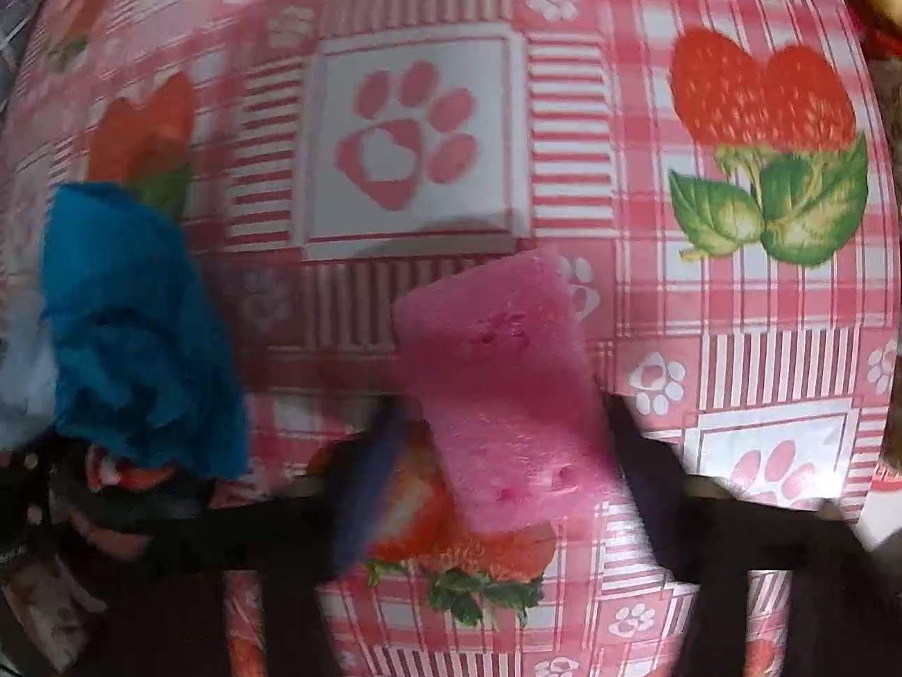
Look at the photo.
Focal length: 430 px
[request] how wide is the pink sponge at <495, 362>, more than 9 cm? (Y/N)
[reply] N
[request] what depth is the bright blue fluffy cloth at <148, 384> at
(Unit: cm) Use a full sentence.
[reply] The bright blue fluffy cloth at <148, 384> appears at a camera distance of 8.1 cm.
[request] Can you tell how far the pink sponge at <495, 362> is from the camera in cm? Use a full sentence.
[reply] The pink sponge at <495, 362> has a depth from the camera of 10.4 cm.
